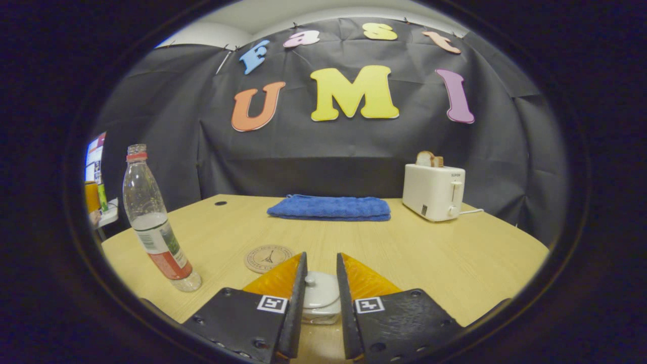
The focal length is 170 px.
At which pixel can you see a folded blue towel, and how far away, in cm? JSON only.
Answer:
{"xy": [331, 207], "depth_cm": 47.4}

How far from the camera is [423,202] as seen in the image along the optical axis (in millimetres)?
405

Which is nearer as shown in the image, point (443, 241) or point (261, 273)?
point (261, 273)

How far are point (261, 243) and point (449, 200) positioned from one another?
0.479 metres

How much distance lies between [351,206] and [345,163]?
0.220 metres

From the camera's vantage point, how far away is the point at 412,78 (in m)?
0.467

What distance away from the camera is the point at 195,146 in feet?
2.451

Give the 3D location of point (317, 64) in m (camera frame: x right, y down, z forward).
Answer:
(-0.043, -0.685, 0.585)

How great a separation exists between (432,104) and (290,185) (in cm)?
72.3

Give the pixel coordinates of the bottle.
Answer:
(151, 228)

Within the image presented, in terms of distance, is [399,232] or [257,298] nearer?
[257,298]

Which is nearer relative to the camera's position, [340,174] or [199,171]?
[340,174]

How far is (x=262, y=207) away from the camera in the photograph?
0.551 meters

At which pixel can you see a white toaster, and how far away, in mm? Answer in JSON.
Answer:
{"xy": [433, 191], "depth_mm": 362}

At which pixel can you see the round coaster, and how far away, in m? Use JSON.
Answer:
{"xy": [268, 257], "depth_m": 0.246}

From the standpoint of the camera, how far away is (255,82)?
68.1 cm

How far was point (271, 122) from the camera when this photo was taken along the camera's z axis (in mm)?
669

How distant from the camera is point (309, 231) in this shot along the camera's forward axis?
1.227 feet

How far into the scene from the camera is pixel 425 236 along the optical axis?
1.009 ft

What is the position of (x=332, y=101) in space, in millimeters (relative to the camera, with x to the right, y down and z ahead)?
(30, -407, 600)

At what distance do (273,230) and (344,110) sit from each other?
56.3 centimetres
